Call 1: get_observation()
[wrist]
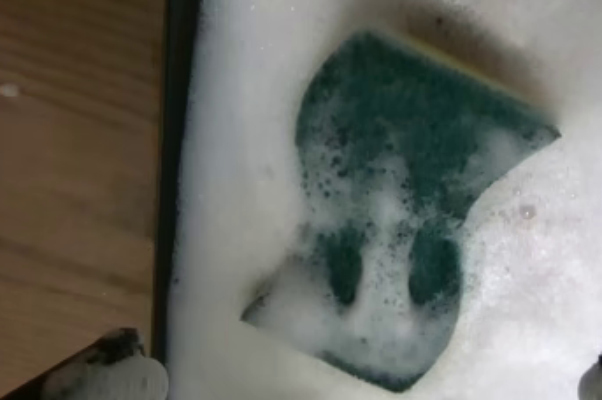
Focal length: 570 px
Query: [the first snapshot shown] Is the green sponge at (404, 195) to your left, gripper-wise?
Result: No.
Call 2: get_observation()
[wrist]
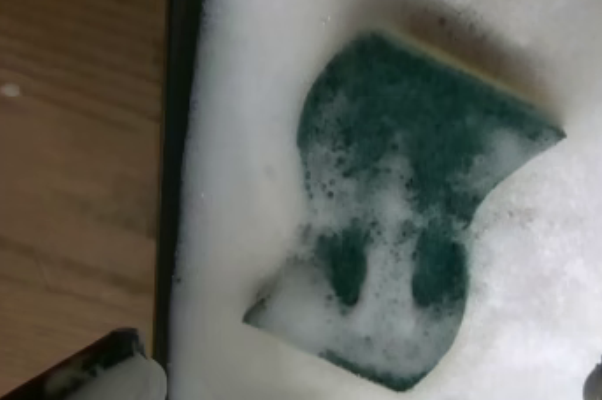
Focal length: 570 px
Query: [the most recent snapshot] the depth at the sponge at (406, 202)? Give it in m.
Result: 0.199
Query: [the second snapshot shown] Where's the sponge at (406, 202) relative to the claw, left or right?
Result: right
